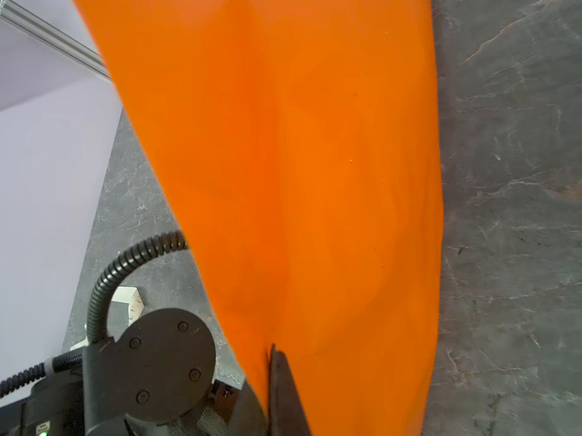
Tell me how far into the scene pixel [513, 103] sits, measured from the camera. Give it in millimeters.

~244 millimeters

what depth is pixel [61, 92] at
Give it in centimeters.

~62.9 centimeters

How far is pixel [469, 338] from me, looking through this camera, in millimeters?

~231 millimeters

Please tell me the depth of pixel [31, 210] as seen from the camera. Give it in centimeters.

~59.8 centimeters

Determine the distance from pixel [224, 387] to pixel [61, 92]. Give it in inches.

~29.5 inches

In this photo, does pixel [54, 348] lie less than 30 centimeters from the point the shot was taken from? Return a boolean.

false

